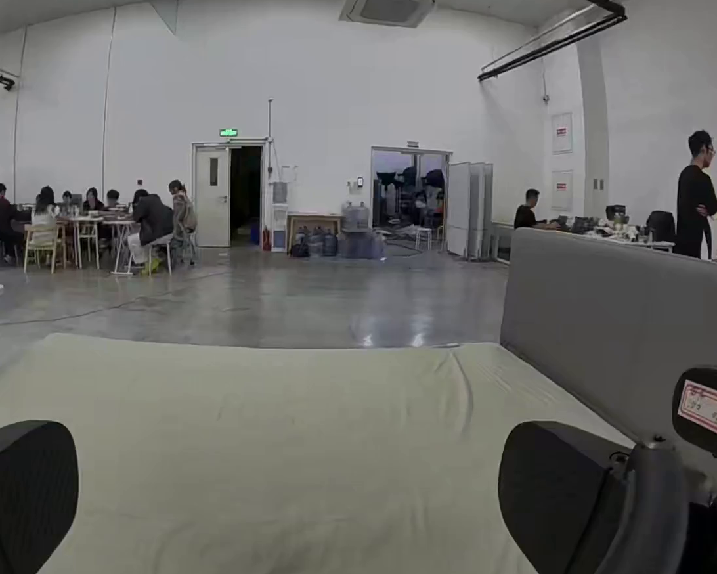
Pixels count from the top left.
(1) how far apart the point at (595,296) and the point at (474,4)
In centimetres, please.
Solution: 797 centimeters.
(2) Where along the depth axis is the point at (351,94), counting from the camera? In centimetres, please.
Solution: 659 centimeters.
(3) From the viewpoint of this shot, is the point at (126,164) under 200 centimeters away?
Solution: Nope.
(4) Between the point at (140,269) and the point at (474,4), which is at greater depth?
Solution: The point at (474,4).
